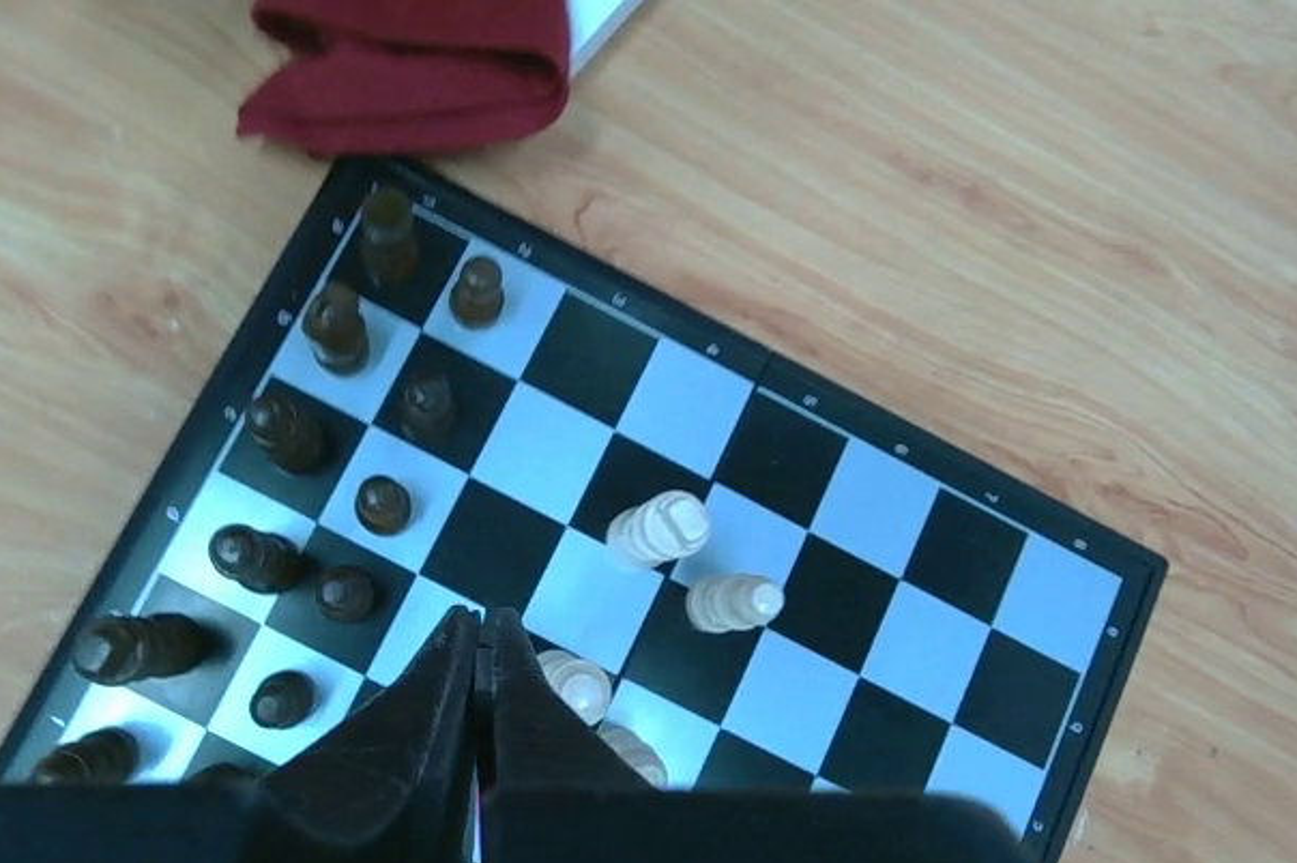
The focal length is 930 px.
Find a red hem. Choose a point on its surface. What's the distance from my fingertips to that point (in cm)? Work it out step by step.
Where the fingertips would meet: pixel (483, 631), depth ≈ 14.9 cm
Red hem: pixel (413, 76), depth ≈ 25.1 cm
Ahead = object depth − fingertip depth = 25.1 − 14.9 = 10.2 cm
Right of the fingertips ≈ -2.3 cm
Down from the fingertips ≈ -13.8 cm
Distance = √(ahead² + right² + down²) = √(10.2² + (-2.3)² + (-13.8)²) = 17.3 cm
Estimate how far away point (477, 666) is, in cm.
11.4
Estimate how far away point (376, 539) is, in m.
0.259
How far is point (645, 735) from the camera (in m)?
0.260
